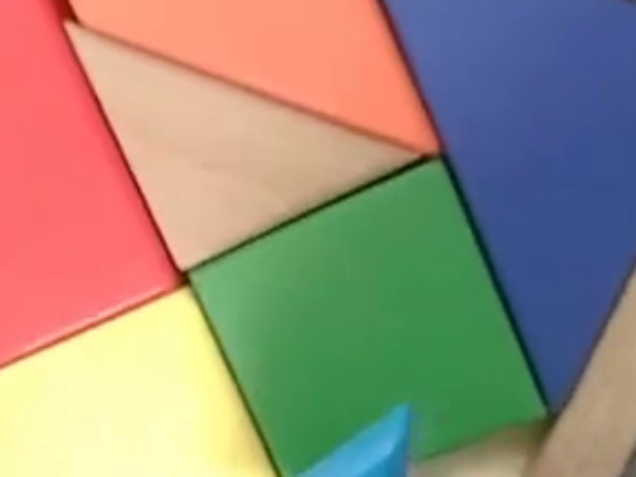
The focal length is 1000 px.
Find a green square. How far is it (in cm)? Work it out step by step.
Position in the image: (373, 307)
Edge pixels: (241, 392), (494, 285)
Apparent size = √((494 - 241)² + (392 - 285)²) = 275 px
Real size ≈ 3.8 cm
Distance from the camera = focal length × real size / apparent size = 1000 × 3.8 / 275 = 13.8 cm
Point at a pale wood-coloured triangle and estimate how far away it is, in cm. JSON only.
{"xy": [218, 163], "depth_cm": 13.7}
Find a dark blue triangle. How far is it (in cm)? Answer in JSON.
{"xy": [561, 118], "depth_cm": 12.4}
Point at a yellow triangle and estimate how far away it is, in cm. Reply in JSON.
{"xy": [76, 462], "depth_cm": 15.6}
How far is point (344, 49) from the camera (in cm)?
12.9
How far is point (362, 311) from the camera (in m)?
0.135
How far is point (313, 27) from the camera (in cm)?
13.0
